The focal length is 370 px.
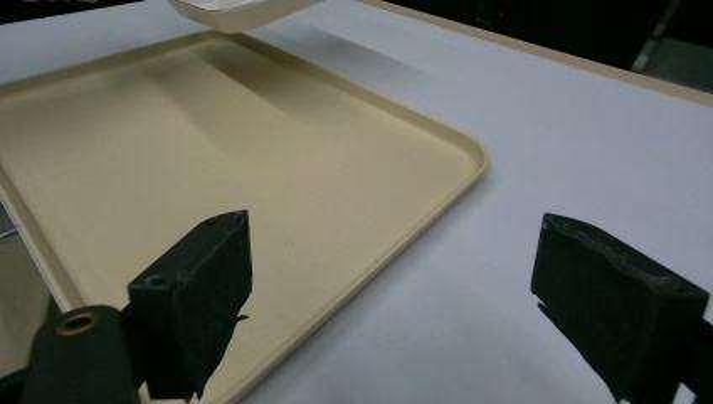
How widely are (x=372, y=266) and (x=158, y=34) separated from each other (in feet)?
1.43

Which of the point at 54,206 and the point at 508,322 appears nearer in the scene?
the point at 508,322

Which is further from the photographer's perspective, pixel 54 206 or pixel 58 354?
pixel 54 206

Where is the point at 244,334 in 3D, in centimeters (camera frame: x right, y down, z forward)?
(-5.5, 6.6, 18.1)

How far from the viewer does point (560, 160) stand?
282mm

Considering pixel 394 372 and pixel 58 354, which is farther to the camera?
pixel 394 372

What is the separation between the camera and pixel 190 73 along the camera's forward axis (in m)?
0.38

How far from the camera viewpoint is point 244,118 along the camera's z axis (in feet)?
1.03

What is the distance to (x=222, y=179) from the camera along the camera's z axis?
26.2 centimetres

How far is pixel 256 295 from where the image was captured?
196 millimetres

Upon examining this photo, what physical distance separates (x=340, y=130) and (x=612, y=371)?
10.14 inches

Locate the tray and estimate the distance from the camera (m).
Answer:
[209,152], 0.283 m

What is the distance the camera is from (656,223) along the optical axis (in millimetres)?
237

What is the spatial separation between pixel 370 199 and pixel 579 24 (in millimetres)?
1698

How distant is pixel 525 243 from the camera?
22.4cm

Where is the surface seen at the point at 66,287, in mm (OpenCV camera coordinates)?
(-152, 45, 190)

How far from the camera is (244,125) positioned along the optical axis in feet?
1.01

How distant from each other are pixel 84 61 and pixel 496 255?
46.7cm
